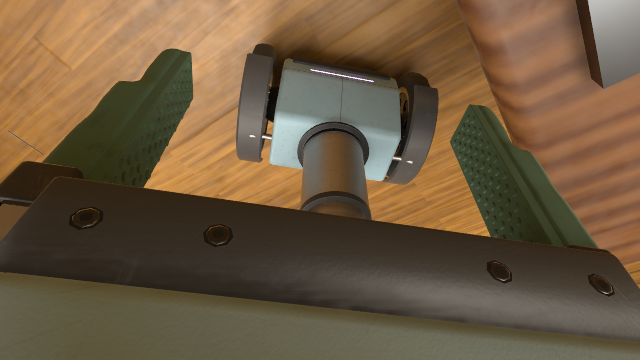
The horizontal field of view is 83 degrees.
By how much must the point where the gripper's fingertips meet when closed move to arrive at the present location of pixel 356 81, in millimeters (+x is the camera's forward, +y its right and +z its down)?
(888, 100, -249)

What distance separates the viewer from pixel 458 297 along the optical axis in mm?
60

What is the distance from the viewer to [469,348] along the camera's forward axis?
0.174 ft

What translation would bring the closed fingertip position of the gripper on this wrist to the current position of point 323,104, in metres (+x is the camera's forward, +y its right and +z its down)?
(0.823, 0.005, -0.170)

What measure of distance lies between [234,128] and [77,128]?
134.1 centimetres

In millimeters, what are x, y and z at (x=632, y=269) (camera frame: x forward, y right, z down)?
(1962, 1689, 484)

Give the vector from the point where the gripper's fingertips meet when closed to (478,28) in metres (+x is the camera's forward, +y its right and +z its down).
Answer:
(0.239, 0.165, -0.130)

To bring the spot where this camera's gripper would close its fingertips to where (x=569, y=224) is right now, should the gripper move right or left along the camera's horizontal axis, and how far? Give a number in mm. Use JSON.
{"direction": "right", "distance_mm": 64}

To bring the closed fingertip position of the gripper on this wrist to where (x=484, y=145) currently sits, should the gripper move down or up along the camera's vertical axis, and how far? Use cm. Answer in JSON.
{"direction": "down", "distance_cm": 2.0}

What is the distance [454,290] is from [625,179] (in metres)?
0.610

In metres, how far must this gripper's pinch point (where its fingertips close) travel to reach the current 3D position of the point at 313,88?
0.872

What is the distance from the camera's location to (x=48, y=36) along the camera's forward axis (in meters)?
1.168

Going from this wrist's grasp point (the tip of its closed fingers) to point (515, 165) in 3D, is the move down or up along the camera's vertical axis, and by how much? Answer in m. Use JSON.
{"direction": "down", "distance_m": 0.028}

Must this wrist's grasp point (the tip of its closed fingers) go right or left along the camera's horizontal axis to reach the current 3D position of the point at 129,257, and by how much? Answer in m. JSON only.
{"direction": "left", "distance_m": 0.033}

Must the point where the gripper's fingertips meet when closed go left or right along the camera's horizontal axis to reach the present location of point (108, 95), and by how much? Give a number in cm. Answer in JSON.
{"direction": "left", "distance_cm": 6.6}

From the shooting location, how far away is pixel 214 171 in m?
1.538

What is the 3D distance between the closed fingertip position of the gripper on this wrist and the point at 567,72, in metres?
0.388

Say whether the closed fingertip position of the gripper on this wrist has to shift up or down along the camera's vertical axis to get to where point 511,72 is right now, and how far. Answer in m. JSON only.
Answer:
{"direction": "up", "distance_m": 0.089}

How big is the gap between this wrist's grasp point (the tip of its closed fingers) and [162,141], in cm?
6.7

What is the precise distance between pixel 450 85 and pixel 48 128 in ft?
4.975
